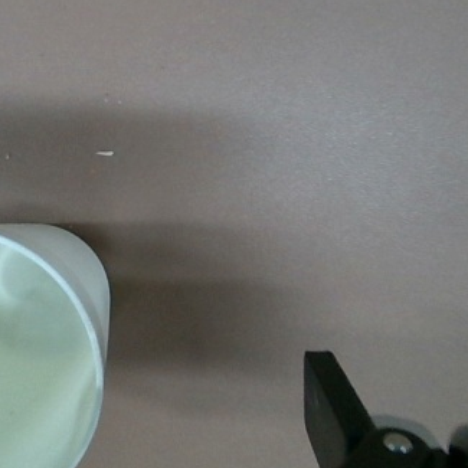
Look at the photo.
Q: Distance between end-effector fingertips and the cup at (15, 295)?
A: Distance is 7.8cm.
